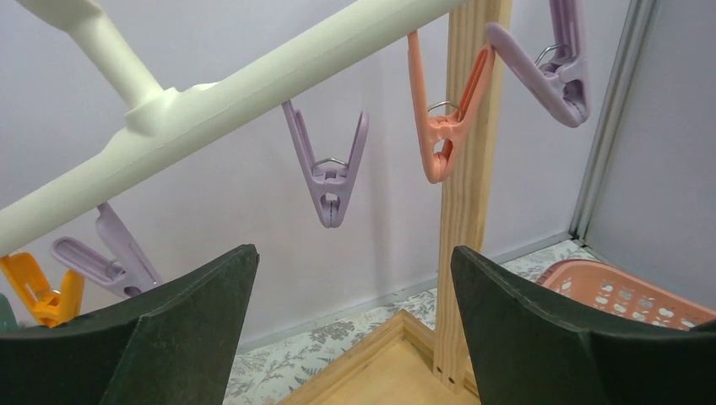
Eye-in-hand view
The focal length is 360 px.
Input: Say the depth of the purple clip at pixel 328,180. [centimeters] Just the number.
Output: 16.2
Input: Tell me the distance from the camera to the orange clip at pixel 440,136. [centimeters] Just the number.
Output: 15.0
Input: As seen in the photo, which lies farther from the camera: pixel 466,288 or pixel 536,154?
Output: pixel 536,154
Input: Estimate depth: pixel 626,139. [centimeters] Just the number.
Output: 68.9
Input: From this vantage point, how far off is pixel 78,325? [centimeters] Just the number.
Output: 7.1
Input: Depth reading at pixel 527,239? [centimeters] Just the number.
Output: 80.5
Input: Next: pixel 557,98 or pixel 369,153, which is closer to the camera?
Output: pixel 557,98
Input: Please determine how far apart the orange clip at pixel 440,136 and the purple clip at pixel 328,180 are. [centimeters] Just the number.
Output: 5.2
